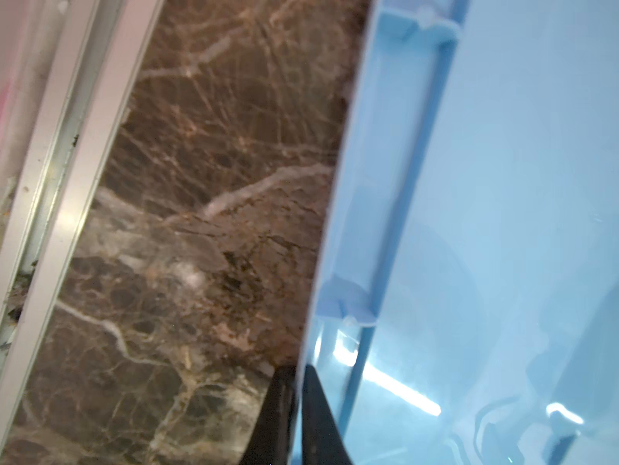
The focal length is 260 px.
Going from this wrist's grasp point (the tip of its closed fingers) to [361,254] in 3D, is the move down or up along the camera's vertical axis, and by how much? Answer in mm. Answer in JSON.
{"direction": "up", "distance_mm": 44}

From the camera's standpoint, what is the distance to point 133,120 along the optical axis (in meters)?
0.070

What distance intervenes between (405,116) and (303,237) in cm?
4.5

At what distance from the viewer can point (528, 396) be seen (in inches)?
4.22

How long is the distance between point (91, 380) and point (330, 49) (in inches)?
5.22

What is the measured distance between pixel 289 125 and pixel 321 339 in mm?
67

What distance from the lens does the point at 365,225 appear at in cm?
8.4

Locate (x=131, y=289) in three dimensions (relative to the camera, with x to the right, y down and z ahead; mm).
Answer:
(-60, 18, 84)

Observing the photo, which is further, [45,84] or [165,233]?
[45,84]

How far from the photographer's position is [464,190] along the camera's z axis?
8.4 cm

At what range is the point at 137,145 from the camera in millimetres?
72

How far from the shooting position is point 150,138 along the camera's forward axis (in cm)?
7.2

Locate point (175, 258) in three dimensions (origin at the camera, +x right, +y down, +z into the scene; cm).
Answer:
(-4.4, 0.8, 8.2)

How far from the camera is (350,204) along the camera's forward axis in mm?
82

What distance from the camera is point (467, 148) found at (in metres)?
0.081

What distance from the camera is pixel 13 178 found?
117 millimetres

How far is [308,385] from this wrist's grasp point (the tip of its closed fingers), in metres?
0.015

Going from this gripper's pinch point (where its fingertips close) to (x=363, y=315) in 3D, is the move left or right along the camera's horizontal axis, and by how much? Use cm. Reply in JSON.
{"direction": "right", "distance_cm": 2.5}

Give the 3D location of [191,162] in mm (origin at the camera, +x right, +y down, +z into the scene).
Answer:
(-35, -19, 74)

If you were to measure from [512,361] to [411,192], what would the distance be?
74mm

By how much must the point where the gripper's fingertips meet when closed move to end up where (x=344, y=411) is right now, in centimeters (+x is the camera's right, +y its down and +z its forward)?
(2.0, 1.5, 0.9)

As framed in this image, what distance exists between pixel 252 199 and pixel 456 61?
0.224 feet

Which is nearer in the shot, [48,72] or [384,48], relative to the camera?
[384,48]

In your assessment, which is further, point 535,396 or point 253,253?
point 535,396

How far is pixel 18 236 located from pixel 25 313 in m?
0.041
